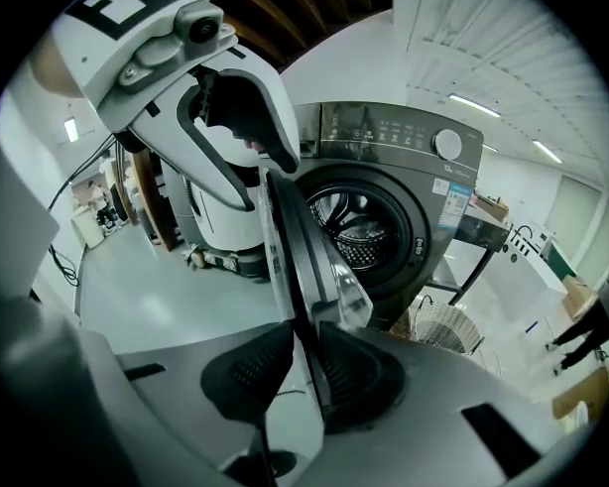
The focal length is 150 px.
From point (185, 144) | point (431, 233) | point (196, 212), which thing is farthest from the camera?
point (196, 212)

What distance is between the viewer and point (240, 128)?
11.8 cm

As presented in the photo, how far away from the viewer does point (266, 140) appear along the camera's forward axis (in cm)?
12.2

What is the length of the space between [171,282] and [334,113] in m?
1.582

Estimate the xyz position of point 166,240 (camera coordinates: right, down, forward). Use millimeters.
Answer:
(-1512, -39, 1303)

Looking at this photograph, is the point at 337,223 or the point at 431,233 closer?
the point at 431,233

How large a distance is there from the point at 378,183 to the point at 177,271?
1620 millimetres

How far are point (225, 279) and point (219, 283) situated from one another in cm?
5.5

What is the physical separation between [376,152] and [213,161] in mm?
345

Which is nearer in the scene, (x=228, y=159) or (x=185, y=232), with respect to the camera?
(x=228, y=159)

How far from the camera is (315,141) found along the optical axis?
0.336 m

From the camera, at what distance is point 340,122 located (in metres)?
0.290

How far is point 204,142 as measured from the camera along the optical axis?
81 mm

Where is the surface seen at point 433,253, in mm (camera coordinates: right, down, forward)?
(374, 27, 357)

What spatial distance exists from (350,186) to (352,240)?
584 mm

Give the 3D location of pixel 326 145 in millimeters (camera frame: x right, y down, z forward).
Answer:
(55, -242, 331)

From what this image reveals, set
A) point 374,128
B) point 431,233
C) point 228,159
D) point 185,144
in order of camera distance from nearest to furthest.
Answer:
1. point 185,144
2. point 374,128
3. point 431,233
4. point 228,159

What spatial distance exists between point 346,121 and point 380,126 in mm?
77

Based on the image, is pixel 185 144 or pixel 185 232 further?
pixel 185 232

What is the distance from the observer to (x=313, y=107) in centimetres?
29.1

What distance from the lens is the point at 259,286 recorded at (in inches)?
39.57

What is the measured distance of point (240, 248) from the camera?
89.1cm

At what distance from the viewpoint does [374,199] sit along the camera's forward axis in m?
0.367
